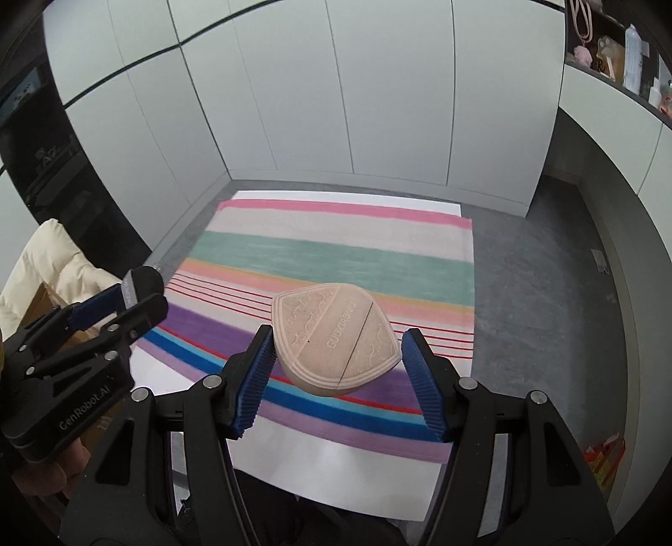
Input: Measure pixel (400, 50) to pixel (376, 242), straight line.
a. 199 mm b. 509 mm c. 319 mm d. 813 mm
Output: d
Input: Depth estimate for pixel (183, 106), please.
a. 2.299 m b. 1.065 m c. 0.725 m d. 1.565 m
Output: b
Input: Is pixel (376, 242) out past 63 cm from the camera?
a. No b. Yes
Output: a
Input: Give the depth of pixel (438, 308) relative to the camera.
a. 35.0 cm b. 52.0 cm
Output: a
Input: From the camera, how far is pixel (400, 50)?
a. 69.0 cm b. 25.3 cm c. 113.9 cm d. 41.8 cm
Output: a
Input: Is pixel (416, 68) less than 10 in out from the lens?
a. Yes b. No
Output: b
